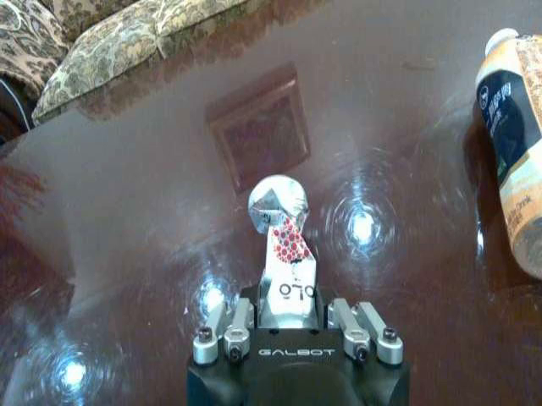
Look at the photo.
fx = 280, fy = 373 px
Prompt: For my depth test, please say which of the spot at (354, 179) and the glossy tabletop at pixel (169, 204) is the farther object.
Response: The glossy tabletop at pixel (169, 204)

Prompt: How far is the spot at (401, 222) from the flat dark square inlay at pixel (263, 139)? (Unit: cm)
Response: Approx. 21.2 centimetres

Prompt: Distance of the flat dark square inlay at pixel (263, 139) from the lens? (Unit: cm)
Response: Approx. 40.8 centimetres

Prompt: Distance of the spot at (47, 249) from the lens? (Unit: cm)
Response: Approx. 42.1 centimetres

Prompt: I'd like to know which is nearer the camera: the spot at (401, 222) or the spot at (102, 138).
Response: The spot at (401, 222)

